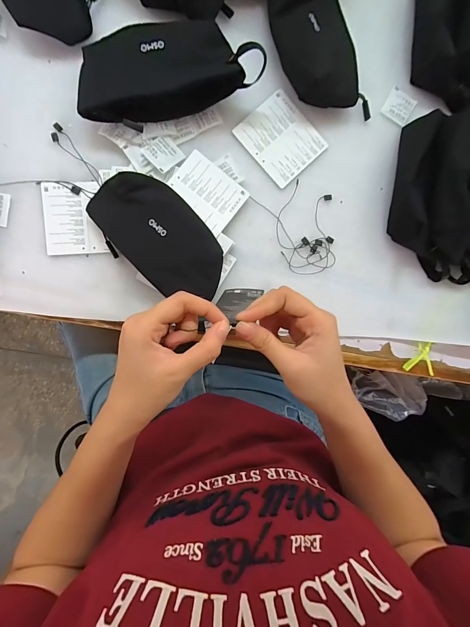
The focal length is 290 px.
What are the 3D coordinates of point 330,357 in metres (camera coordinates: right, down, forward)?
(0.078, 0.036, 0.238)

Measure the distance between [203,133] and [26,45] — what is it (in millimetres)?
241

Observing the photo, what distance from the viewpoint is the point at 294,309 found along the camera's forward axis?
24.1 centimetres

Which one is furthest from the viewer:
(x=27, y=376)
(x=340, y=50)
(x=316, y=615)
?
(x=27, y=376)

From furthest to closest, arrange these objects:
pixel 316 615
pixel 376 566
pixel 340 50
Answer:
pixel 340 50, pixel 376 566, pixel 316 615

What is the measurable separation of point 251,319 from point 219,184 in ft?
0.74

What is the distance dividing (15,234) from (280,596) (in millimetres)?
452

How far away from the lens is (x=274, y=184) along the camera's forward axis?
39.6 cm

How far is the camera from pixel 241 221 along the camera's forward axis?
0.39 metres

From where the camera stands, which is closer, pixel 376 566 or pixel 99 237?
pixel 376 566

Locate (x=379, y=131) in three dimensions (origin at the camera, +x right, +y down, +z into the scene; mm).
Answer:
(203, -254, 409)

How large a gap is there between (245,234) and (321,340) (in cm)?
20.9

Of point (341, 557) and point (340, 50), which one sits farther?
point (340, 50)

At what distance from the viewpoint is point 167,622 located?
0.556 ft

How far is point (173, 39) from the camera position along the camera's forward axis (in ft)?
1.12

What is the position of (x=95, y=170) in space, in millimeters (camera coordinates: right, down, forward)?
(-178, -183, 373)

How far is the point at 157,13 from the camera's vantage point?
14.91 inches

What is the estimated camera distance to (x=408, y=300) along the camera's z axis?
41.7cm

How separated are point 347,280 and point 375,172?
0.515 feet

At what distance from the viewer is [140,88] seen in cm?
33.4

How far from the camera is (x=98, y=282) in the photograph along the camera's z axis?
1.242 feet

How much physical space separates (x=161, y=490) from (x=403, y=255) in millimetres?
421

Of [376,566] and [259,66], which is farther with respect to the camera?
[259,66]
